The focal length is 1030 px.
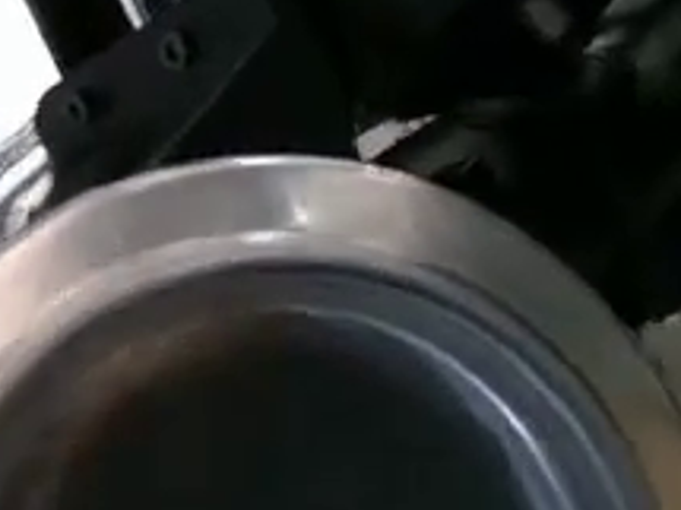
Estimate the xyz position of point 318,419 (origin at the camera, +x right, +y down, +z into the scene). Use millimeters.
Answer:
(-2, 12, 78)

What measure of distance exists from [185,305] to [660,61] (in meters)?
0.157

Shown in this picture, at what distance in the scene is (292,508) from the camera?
0.254ft

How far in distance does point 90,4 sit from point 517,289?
99 millimetres

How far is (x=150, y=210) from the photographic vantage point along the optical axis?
0.077 meters

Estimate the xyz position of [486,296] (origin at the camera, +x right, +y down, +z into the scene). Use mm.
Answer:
(10, 3, 76)

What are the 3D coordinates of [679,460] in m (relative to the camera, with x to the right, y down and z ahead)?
(0.024, 0.015, 0.078)

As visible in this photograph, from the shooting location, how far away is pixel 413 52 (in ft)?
0.536

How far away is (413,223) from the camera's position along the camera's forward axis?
7.7 centimetres

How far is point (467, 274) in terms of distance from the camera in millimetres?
76

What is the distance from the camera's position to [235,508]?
7.7cm

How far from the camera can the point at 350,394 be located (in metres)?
0.078

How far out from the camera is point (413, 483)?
0.078 meters

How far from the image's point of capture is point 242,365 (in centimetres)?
7.8
